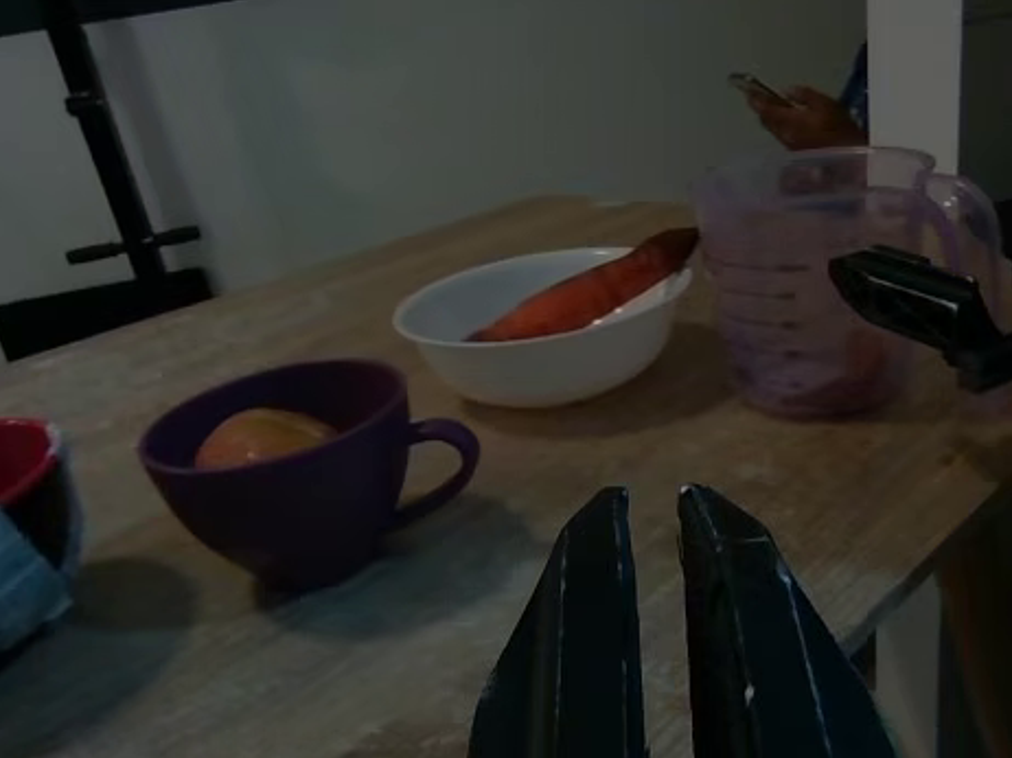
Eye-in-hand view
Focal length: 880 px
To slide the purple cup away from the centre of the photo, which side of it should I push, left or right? Right.
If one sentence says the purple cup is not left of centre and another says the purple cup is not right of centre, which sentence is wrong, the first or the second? The first.
